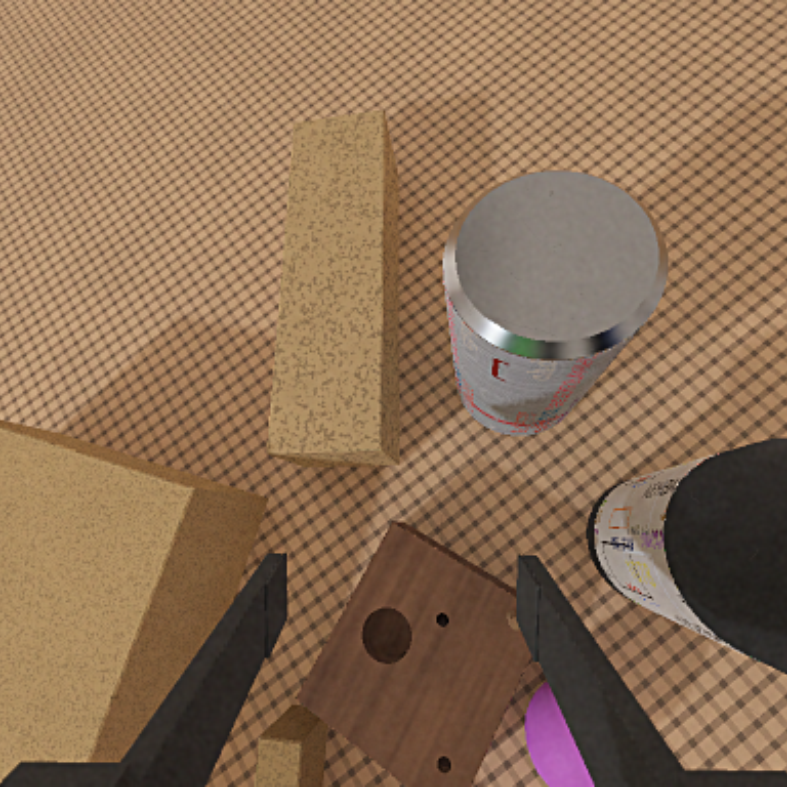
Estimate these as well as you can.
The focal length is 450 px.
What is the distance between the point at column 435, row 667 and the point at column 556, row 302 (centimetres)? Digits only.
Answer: 15
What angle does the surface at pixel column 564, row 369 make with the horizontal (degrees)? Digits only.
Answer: 90
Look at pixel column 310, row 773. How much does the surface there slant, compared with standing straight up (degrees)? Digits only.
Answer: 0
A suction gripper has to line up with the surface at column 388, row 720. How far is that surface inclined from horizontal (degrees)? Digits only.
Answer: 0
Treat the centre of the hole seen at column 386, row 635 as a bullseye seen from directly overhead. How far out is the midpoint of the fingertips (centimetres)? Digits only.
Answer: 3
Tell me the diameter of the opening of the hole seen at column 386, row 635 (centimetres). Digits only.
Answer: 2
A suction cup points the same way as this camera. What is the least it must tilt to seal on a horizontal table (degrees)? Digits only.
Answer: 19
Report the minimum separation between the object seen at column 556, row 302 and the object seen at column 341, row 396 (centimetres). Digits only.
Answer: 3
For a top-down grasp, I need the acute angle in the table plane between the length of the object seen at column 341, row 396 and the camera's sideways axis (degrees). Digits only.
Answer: 90
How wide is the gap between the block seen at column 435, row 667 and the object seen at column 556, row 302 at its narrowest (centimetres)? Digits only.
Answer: 6
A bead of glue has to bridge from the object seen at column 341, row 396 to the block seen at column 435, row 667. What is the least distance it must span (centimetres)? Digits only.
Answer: 3
